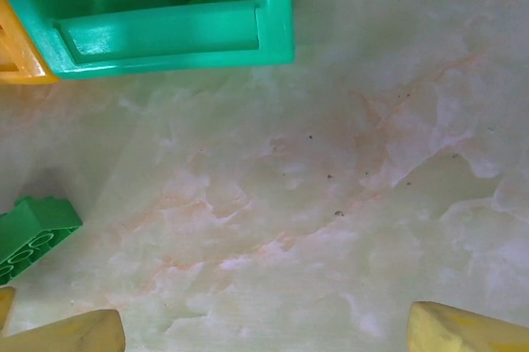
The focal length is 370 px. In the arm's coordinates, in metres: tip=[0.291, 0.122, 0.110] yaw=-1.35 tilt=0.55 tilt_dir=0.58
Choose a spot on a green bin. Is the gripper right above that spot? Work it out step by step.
Green bin: at (170, 34)
Going straight down, the gripper lands at: (303, 264)
Gap right in the picture: about -0.052 m
Gap up in the picture: about 0.108 m
Picture right, in the arm's axes = (cos(yaw), sin(yaw)) = (cos(-1.35), sin(-1.35)) = (0.219, -0.976)
Picture up, in the arm's axes = (-sin(yaw), cos(yaw)) = (0.976, 0.219)
Move = gap right * picture right + gap up * picture up = -0.052 * (0.219, -0.976) + 0.108 * (0.976, 0.219) = (0.094, 0.074) m
Goal = tip + move = (0.291, 0.122) + (0.094, 0.074) = (0.385, 0.196) m
Distance to move = sqrt(0.094^2 + 0.074^2) = 0.120 m
Lined up (within 0.02 m)? 0.120 >= 0.02, so no
